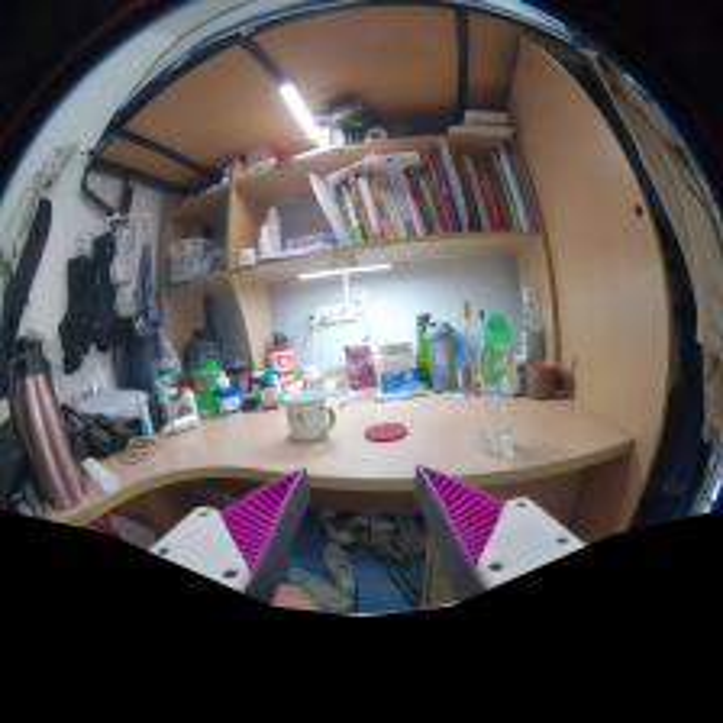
[request] The surface at (427, 146) is how far from the camera?
A: 7.5 cm
B: 15.7 cm
C: 32.7 cm
D: 68.2 cm
[reply] D
[request] Which object has the greater depth, the surface at (192, 234) or the surface at (385, 224)?
A: the surface at (385, 224)
B: the surface at (192, 234)
[reply] B
[request] Is the surface at (124, 317) at a shallower depth than the surface at (505, 256)?
A: Yes
B: No
[reply] A
[request] Now find how far the surface at (124, 317) is from the surface at (427, 146).
A: 436.9 cm
B: 59.9 cm
C: 116.1 cm
D: 225.2 cm
[reply] C
